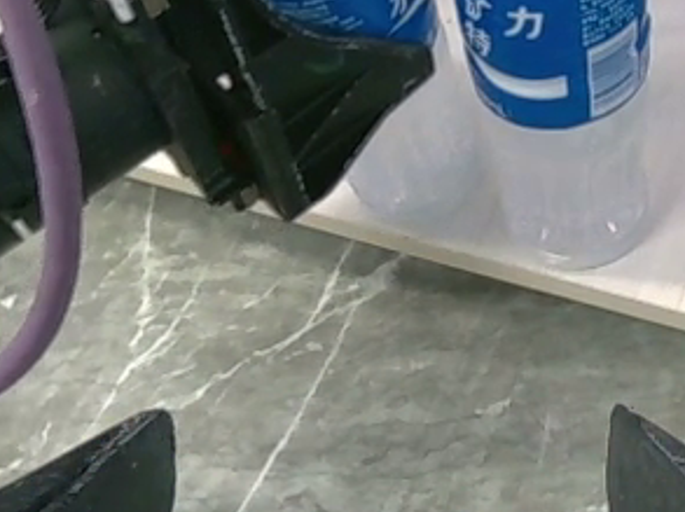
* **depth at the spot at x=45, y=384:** 0.528 m
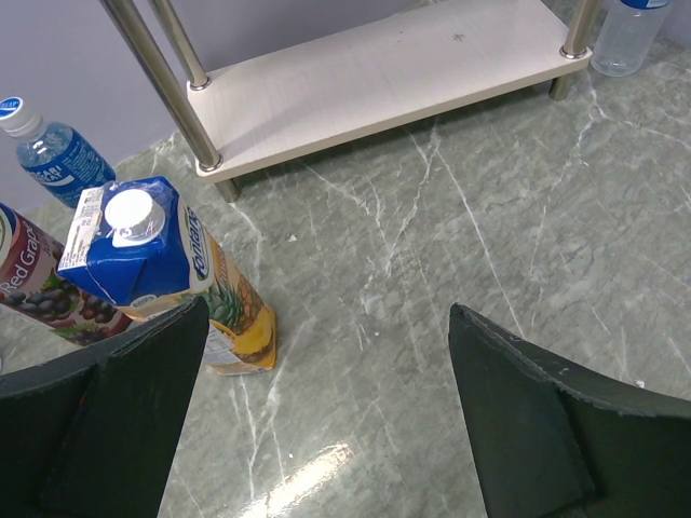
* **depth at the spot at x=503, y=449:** 0.098 m
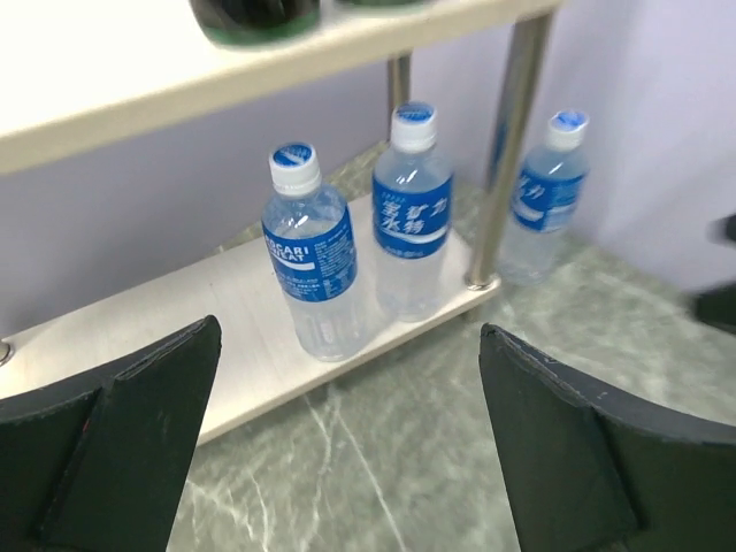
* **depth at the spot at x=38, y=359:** 0.436 m
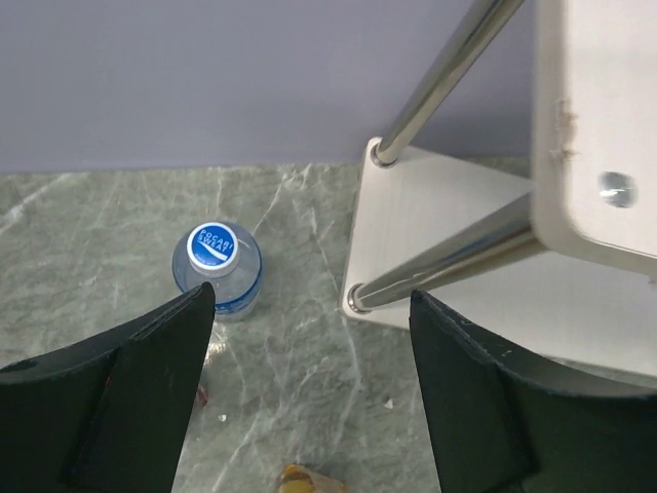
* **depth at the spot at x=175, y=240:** 0.435 m
